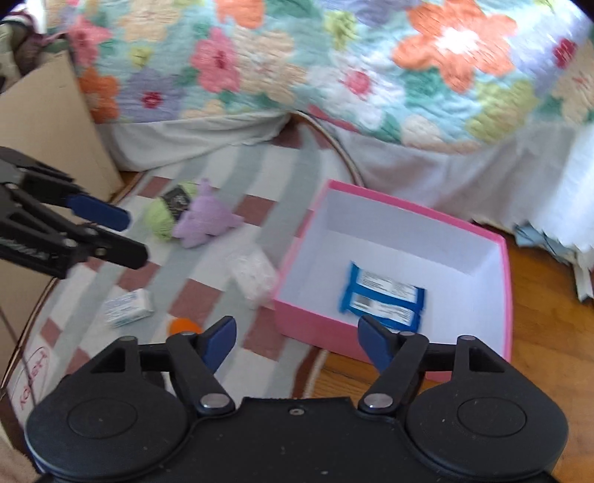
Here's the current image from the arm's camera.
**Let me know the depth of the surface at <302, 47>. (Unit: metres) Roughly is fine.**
0.32 m

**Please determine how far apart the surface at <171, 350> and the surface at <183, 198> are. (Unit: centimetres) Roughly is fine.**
41 cm

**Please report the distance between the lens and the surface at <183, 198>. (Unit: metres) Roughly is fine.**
0.44 m

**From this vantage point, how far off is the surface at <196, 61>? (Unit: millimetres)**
450 mm

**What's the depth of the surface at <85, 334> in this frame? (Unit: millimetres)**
358 mm

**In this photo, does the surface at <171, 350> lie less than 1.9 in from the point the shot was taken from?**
nope

